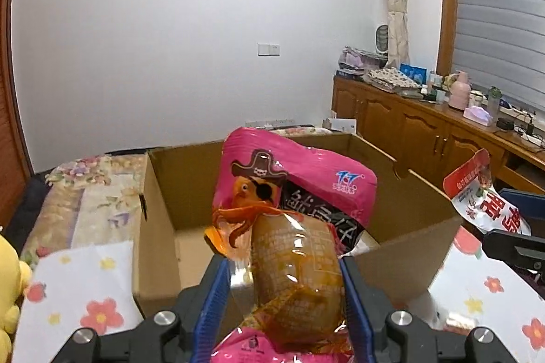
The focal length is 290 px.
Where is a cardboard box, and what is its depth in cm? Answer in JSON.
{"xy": [409, 270], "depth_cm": 25.0}
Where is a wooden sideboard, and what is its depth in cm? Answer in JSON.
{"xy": [430, 138], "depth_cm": 145.6}
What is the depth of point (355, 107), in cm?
206.8
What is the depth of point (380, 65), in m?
1.970
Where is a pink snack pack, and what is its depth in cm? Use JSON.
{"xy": [262, 168], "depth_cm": 12.2}
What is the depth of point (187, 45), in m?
1.679
